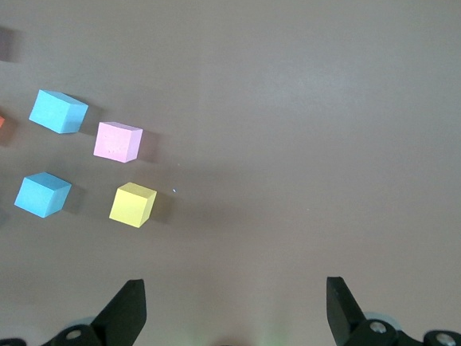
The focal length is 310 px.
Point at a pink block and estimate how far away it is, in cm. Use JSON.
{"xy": [117, 141], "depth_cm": 56.5}
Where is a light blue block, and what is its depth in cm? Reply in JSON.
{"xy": [43, 193], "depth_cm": 57.7}
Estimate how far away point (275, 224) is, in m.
0.656
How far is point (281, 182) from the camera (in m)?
0.641
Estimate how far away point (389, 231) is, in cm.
65.9
